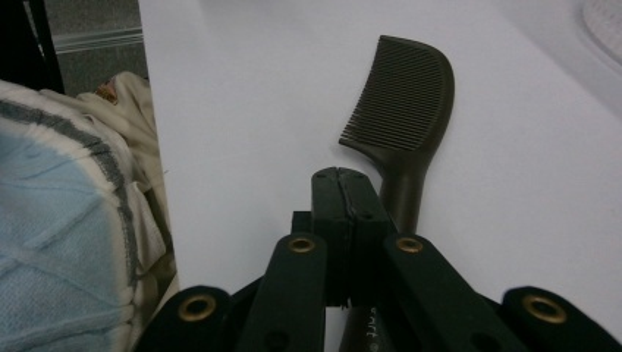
Find the depth of the comb at [402, 96]. Tell me briefly.

Somewhere near 0.187 m.

The spot at [388, 299] is less than 0.09 m from camera, true? Yes or no?

Yes

Roughly how far is the spot at [316, 228] from the comb at [402, 96] in the actual scene? Tell me briefly.

Around 0.136 m, point to point.

Measure how far the spot at [275, 123] and the spot at [38, 47] are from each other. Tell me briefly.

Looks like 0.308 m.

Taking depth into account, what's the distance between the spot at [228, 63] and the spot at [123, 131]? Tell me briefly.

Roughly 0.127 m in a straight line.

Please tell me the depth of the spot at [123, 131] as seen from the camera. Answer in a sentence.

The camera is 0.265 m from the spot at [123, 131].

I'm trying to figure out if the spot at [38, 47] or the spot at [316, 228] is closer to the camera. Which? Tell me briefly.

Closer: the spot at [316, 228]

